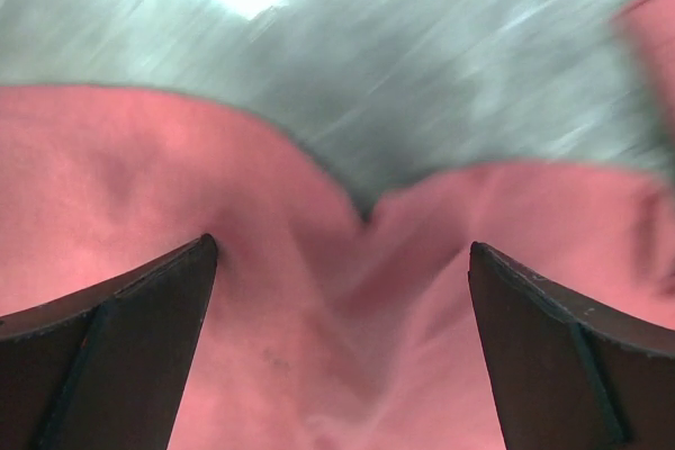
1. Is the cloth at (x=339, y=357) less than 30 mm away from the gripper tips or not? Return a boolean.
False
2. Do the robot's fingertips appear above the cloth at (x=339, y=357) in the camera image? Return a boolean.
True
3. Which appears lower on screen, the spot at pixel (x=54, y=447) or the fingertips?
The spot at pixel (x=54, y=447)
